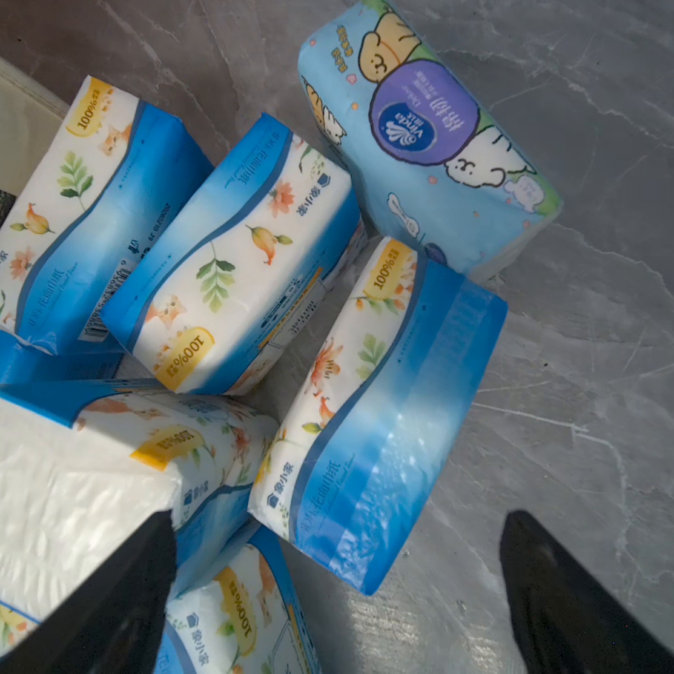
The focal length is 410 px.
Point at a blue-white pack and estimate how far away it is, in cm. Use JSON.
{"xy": [366, 438], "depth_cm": 17.8}
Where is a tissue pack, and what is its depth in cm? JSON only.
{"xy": [119, 172], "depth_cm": 21.6}
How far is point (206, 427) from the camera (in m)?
0.19
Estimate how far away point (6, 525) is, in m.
0.15
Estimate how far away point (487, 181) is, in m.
0.18
